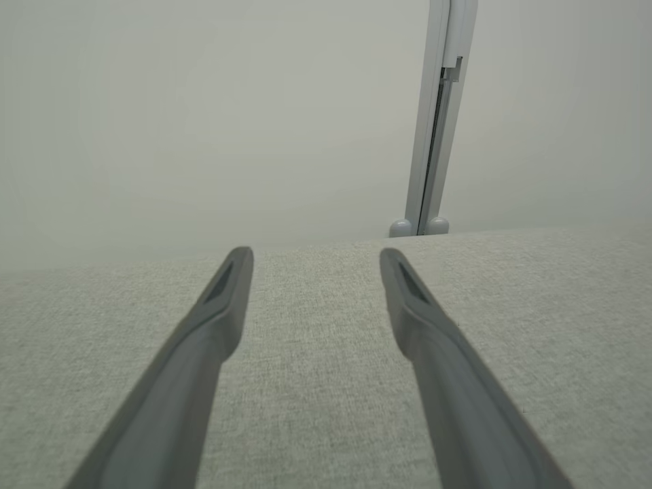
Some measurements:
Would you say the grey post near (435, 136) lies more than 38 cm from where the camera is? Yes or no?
Yes.
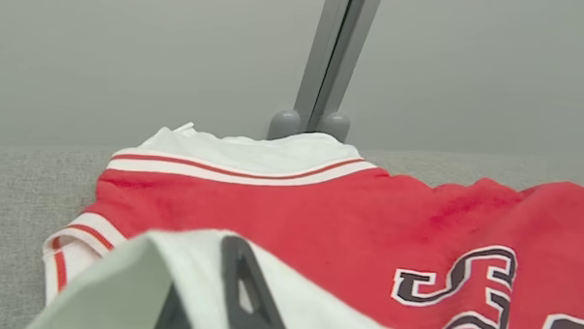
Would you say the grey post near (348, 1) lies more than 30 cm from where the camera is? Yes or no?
Yes.
